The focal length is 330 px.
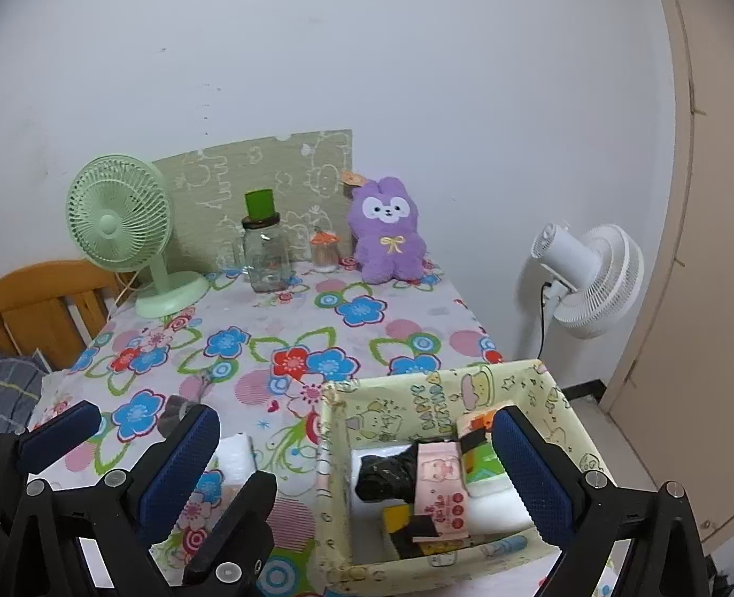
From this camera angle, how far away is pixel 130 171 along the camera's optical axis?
389mm

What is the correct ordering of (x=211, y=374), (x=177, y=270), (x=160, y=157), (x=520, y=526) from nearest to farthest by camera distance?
(x=520, y=526) → (x=211, y=374) → (x=160, y=157) → (x=177, y=270)

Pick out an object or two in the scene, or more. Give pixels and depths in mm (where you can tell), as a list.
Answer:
- pink-banded pack (440, 488): 217 mm
- purple plush toy (389, 239): 600 mm
- yellow box (336, 488): 188 mm
- green fan (120, 226): 414 mm
- glass jar (265, 261)
- table (400, 317): 514 mm

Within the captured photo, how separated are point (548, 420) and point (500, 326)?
2.341 ft

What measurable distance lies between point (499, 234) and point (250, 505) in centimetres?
81.0

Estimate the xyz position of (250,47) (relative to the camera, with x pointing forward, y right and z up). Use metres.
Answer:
(0.493, -0.226, 0.513)

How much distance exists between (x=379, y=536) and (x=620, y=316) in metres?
0.64

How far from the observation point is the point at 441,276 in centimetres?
63.7

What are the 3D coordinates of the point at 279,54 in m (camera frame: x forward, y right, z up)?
(0.512, -0.169, 0.494)

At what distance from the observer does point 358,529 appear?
222 millimetres

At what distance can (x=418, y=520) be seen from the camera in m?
0.20

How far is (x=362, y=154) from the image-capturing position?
64.5cm

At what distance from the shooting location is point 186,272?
67.0 centimetres

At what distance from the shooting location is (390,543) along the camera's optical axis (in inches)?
7.50

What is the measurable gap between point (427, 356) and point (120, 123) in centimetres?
78.8

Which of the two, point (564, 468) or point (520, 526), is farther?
point (520, 526)

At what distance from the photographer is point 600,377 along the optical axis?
3.701ft

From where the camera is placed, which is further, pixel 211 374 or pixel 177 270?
pixel 177 270
